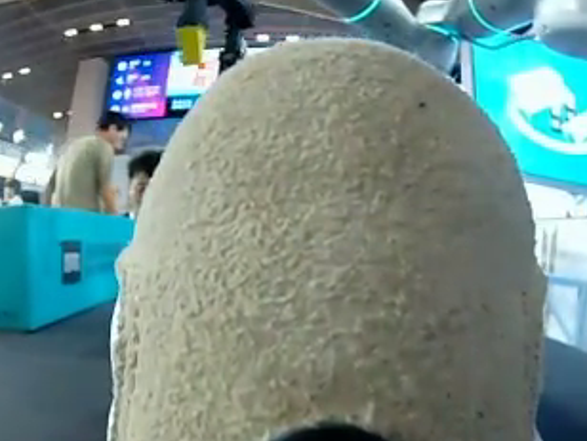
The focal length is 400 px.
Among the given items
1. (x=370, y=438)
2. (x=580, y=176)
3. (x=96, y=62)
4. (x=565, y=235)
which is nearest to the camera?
(x=370, y=438)

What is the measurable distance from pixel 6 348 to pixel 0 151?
7.816 m

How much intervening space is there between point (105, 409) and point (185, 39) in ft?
1.039

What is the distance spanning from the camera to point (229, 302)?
4.2 cm

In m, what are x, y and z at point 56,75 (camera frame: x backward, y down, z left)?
(-6.489, -3.057, 4.489)

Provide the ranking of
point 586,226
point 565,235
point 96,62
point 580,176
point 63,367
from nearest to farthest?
point 63,367 → point 580,176 → point 586,226 → point 565,235 → point 96,62

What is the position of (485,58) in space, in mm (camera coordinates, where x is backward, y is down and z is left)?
(-1484, -731, -775)

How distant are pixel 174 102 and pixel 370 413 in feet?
26.056

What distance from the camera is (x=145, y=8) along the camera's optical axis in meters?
6.376

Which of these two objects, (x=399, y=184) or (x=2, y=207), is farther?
(x=2, y=207)

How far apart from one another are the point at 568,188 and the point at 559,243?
210.1 centimetres

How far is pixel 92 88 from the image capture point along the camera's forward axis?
6.893m

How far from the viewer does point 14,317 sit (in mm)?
365

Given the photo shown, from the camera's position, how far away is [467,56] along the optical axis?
1514mm

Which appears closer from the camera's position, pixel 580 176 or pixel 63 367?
pixel 63 367

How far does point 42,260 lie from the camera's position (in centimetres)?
39.9

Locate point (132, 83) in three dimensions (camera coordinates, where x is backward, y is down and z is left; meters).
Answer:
(-7.242, -2.845, 3.125)

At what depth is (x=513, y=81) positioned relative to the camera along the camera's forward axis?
1.455 m

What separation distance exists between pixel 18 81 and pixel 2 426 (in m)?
8.608

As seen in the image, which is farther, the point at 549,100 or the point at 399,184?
the point at 549,100

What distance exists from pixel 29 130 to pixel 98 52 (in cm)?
194.2

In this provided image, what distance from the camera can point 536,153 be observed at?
1409 mm

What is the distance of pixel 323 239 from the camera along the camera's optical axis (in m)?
0.043
